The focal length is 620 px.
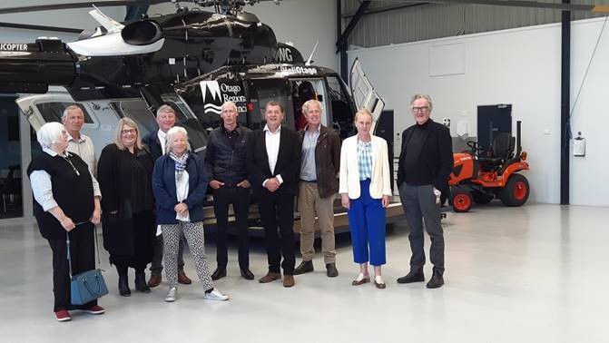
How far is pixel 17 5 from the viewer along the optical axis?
9812mm

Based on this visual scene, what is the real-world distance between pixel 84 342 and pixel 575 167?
384 inches

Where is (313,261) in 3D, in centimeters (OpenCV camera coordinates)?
(9, 92, 633)

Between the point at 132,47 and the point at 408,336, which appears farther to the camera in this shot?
the point at 132,47

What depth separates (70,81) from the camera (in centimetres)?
636

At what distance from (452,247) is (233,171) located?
117 inches

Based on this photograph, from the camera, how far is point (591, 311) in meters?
4.43

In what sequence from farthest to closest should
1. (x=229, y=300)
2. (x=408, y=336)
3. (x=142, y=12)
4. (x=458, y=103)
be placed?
(x=458, y=103), (x=142, y=12), (x=229, y=300), (x=408, y=336)

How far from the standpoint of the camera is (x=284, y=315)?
4.46 meters

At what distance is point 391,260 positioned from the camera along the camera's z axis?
248 inches

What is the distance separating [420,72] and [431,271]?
8350mm

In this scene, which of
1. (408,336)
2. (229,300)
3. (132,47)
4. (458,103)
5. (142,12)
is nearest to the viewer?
(408,336)

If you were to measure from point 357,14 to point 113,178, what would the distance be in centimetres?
1081

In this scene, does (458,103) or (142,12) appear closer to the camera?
(142,12)

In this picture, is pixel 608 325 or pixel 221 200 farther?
pixel 221 200

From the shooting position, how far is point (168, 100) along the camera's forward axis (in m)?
6.56

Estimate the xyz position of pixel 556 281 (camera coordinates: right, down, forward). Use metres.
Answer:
(2.17, 0.95, 5.32)

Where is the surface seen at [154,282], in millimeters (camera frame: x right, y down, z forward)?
(-1286, 955, 5320)

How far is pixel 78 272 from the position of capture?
4.39 m

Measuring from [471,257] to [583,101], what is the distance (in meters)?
6.09

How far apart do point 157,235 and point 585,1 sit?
31.4 ft

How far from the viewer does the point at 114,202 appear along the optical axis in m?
4.78

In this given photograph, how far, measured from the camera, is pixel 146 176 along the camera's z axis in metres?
4.91
